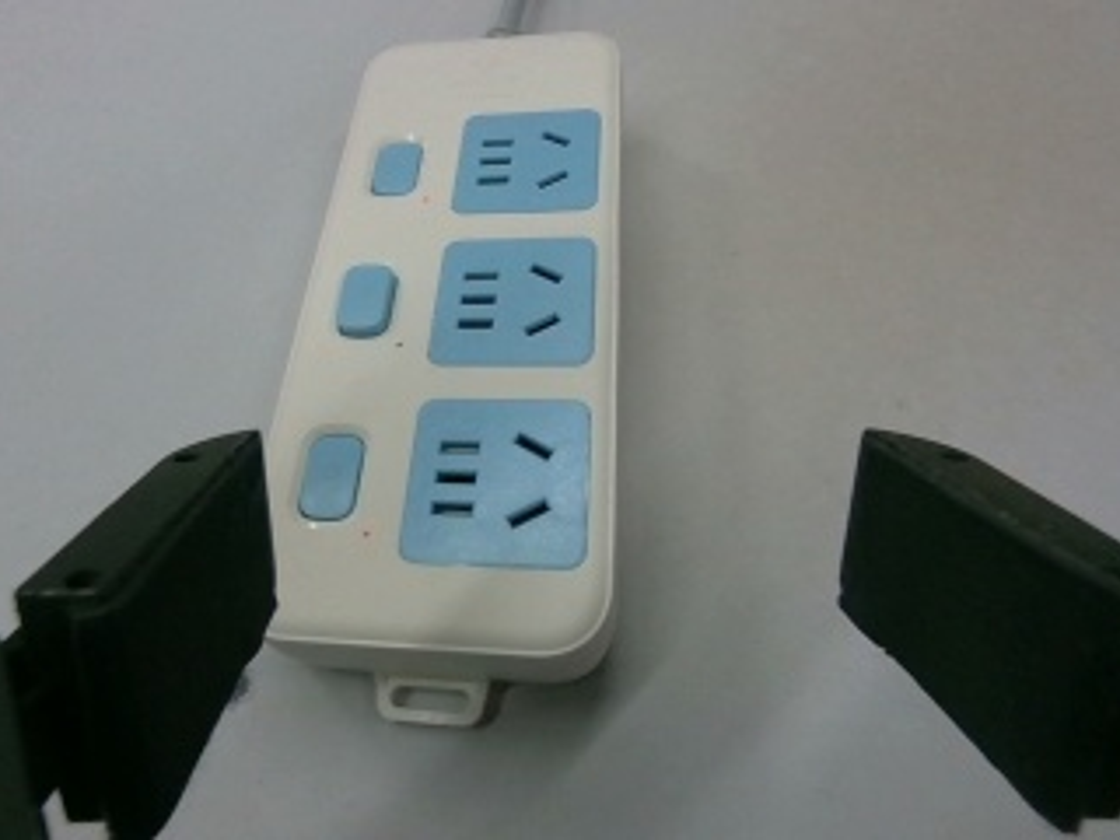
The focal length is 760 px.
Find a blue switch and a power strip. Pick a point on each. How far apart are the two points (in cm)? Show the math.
Blue switch: at (337, 449), depth ≈ 15.3 cm
Power strip: at (442, 453), depth ≈ 14.9 cm
Difference across the image ≈ 2.1 cm
Depth difference = 15.3 - 14.9 = 0.4 cm
Straight-line distance = √(difference across the image² + depth difference²) = √(2.1² + 0.4²) = 2.1 cm
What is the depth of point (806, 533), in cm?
15.9
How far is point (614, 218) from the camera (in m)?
0.171
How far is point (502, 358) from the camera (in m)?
0.157
